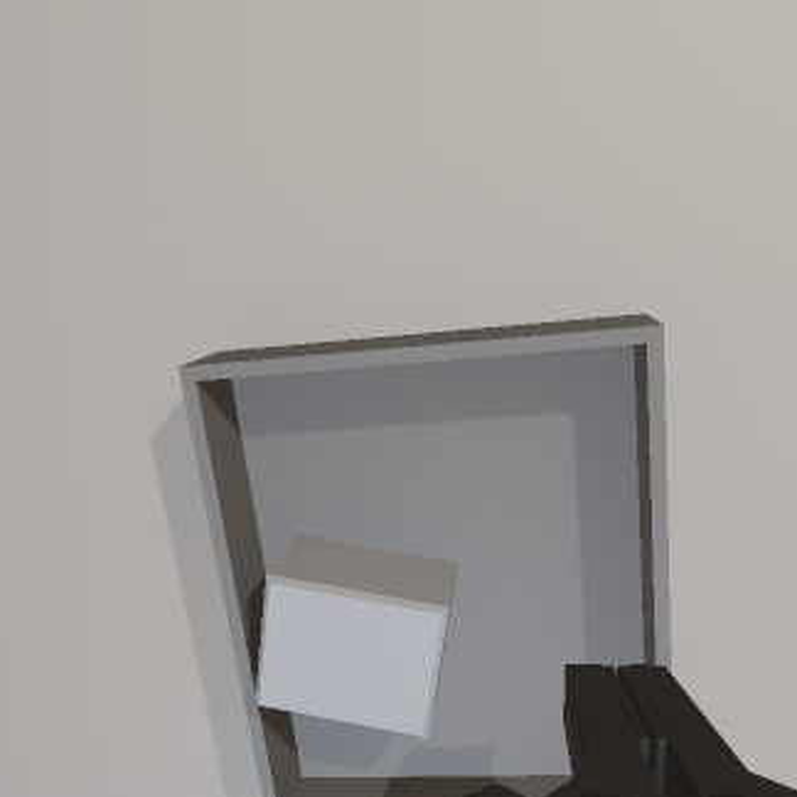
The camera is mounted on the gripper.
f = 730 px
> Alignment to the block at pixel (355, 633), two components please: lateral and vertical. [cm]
4.5 cm left; 0.1 cm up
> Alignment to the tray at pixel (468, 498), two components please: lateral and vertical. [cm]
2.3 cm left; 2.4 cm up
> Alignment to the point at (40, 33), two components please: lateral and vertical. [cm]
10.7 cm left; 11.7 cm up
